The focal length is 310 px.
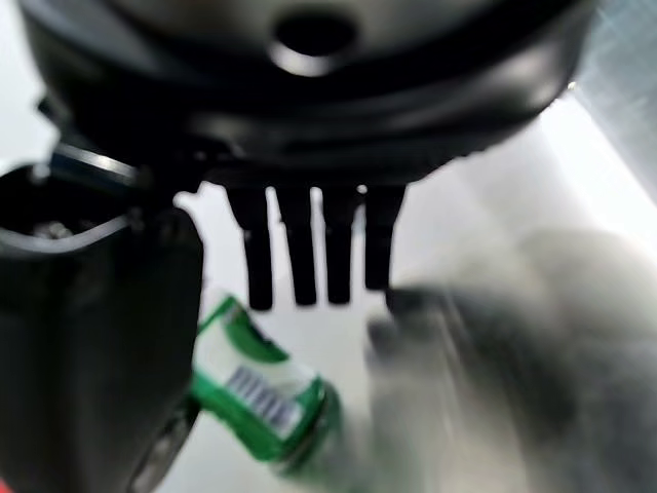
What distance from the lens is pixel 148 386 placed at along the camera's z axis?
7.8cm

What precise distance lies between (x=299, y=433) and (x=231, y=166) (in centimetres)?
11.4

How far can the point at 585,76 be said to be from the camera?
178 millimetres

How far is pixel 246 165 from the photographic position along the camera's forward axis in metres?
0.07

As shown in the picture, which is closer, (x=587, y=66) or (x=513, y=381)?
(x=513, y=381)

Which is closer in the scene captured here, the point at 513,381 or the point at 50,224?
the point at 50,224

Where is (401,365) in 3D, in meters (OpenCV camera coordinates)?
(0.035, 0.050, 0.143)

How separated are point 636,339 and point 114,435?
0.15 meters

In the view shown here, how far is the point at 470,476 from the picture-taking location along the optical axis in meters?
0.10

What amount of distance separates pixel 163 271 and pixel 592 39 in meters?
0.28

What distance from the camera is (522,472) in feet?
0.32

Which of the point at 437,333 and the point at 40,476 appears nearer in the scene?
the point at 40,476

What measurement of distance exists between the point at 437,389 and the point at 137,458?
10.7 cm

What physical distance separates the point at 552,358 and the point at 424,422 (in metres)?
0.05

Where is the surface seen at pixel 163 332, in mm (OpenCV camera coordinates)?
(-41, 19, 76)

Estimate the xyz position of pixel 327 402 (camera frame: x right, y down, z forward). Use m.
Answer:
(0.000, 0.072, 0.154)

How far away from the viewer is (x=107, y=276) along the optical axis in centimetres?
6.1

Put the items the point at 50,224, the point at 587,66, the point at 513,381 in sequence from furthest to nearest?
the point at 587,66
the point at 513,381
the point at 50,224

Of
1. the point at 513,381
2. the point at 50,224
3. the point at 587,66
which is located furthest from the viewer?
the point at 587,66

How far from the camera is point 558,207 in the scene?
0.462 ft

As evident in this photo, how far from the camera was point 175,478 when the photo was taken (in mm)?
186

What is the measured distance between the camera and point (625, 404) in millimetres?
94

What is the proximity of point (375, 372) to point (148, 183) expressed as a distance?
0.13 m
